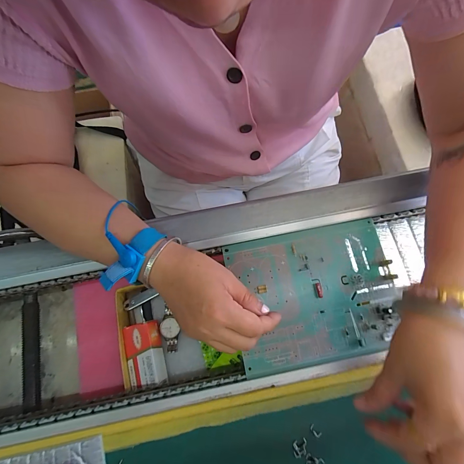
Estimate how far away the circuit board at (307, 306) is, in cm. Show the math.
Endpoints: (243, 352), (398, 321)
True span ≈ 18.0 cm
Span in the image = √((398 − 243)² + (352 − 321)²) = 158 px
Focal length ≈ 260 px
Depth = focal length × true span ÷ span in the image = 260 × 18.0 ÷ 158 = 29.6 cm
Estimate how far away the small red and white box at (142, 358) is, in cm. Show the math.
Endpoints: (139, 323), (150, 385)
True span ≈ 8.4 cm
Span in the image = √((150 − 139)² + (385 − 323)²) = 63 px
Depth = focal length × true span ÷ span in the image = 260 × 8.4 ÷ 63 = 34.7 cm
